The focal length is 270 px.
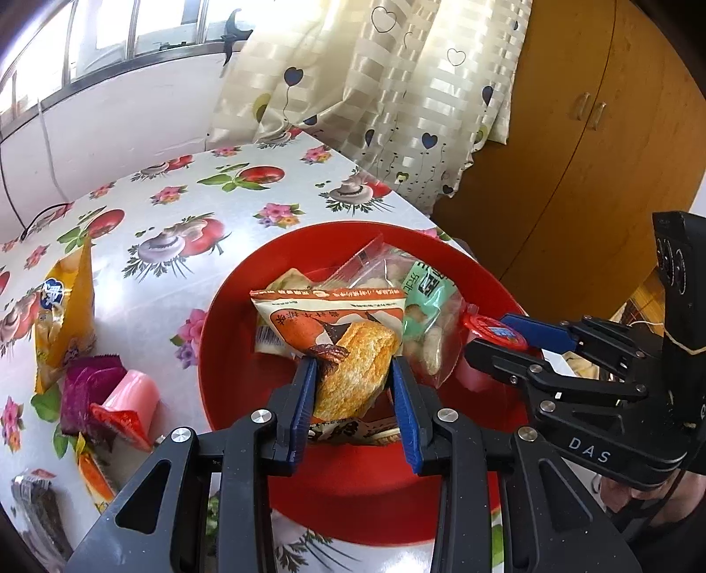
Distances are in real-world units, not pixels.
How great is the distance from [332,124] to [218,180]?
0.781 ft

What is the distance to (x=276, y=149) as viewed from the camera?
433 millimetres

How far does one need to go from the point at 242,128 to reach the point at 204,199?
0.23 m

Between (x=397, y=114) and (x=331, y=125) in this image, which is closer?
(x=331, y=125)

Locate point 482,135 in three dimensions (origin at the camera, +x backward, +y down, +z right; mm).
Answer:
(-654, -494, 406)

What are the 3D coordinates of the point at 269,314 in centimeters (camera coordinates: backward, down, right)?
(-11.8, 0.9, -3.7)

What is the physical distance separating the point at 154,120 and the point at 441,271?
54.5 cm

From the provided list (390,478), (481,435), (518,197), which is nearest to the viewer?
(481,435)

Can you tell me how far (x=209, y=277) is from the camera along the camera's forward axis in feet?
0.70

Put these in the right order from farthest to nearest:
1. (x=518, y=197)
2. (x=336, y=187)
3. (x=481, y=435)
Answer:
(x=518, y=197) > (x=336, y=187) > (x=481, y=435)

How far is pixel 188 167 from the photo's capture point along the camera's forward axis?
0.35 m

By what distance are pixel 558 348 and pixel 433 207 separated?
2.926ft

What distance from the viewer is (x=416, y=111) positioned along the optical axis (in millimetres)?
586

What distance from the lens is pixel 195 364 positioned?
16.3 centimetres

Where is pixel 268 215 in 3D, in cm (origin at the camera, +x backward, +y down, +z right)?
(-28.9, -9.2, -9.3)

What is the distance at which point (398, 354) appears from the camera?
12.0cm

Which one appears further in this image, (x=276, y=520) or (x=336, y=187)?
(x=336, y=187)

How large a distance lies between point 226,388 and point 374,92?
49.3 cm

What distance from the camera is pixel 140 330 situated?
16.6cm

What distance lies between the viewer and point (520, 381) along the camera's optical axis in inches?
4.37

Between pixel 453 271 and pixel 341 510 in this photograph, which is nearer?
pixel 341 510

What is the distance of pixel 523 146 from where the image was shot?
61.7cm

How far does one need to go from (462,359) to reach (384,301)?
0.07m
